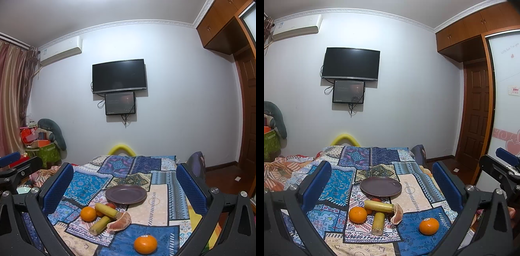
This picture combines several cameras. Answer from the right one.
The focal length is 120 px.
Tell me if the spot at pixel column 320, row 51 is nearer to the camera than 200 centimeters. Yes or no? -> yes
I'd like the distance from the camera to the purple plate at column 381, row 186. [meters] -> 0.53 meters
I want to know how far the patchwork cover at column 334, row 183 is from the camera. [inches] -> 18 inches
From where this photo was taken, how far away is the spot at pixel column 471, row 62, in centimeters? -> 169 centimeters
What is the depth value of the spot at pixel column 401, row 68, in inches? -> 63 inches
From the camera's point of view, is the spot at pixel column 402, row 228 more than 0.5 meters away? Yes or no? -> no
